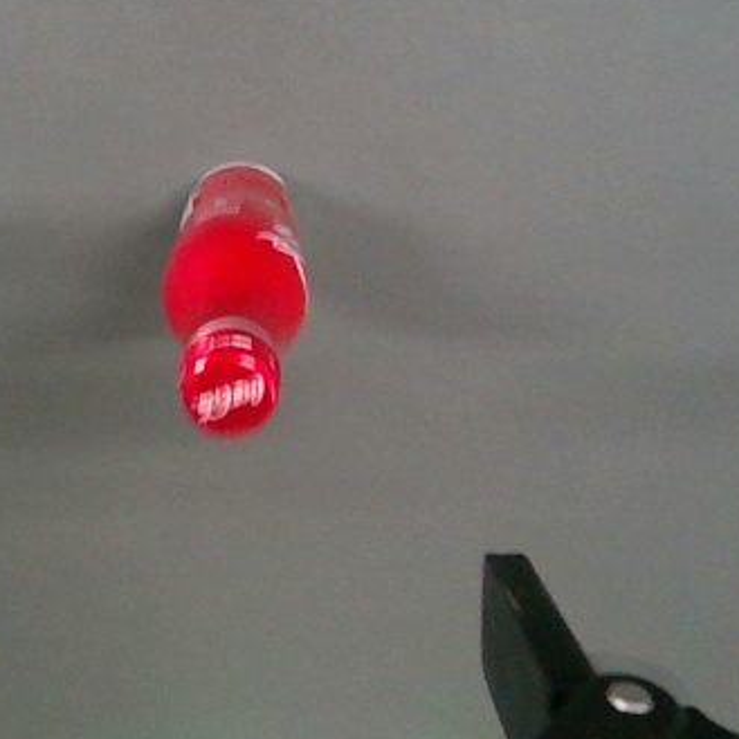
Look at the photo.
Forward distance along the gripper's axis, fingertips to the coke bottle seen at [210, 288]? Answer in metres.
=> Close to 0.102 metres.
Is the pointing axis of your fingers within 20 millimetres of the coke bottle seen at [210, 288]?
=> nope
